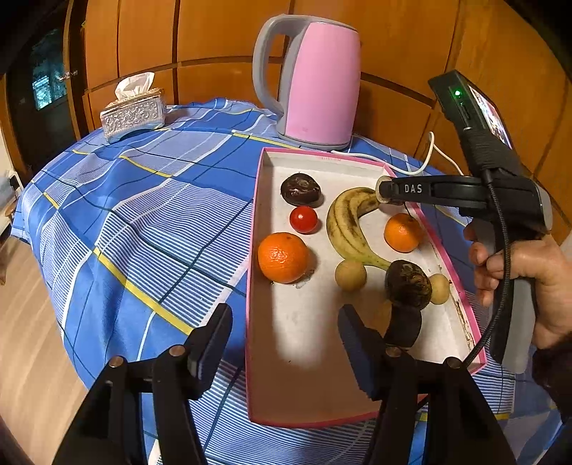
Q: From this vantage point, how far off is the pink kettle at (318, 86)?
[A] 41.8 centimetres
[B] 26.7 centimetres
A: [B]
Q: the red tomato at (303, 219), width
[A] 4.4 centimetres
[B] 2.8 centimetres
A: [B]
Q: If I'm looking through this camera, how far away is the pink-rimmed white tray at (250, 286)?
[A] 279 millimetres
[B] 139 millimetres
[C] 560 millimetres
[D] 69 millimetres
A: [B]
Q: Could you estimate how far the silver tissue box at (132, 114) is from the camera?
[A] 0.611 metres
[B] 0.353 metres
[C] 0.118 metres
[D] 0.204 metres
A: [B]
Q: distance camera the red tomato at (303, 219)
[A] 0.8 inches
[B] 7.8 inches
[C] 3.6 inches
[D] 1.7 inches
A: [B]
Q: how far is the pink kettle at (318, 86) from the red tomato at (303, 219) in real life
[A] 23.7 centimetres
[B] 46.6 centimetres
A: [A]
